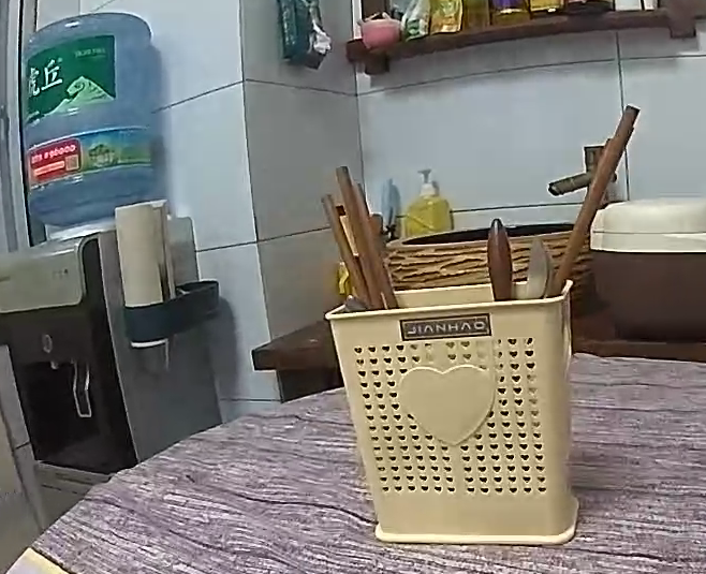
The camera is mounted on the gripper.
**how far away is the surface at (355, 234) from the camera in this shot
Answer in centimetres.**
46cm

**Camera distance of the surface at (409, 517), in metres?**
0.41m

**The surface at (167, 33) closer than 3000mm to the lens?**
yep

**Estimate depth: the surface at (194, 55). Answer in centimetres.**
122cm

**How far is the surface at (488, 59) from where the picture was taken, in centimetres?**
135cm

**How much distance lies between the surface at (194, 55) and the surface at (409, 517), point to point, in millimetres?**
1077mm

